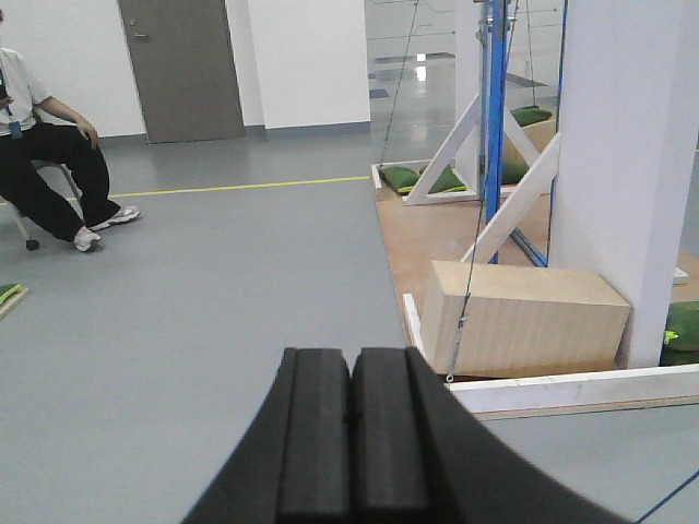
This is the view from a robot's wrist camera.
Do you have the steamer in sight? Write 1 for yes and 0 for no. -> 0
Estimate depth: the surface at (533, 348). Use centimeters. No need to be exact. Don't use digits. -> One hundred forty-five centimetres
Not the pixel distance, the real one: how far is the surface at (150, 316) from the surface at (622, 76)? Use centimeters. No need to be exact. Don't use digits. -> One hundred seventy-eight centimetres
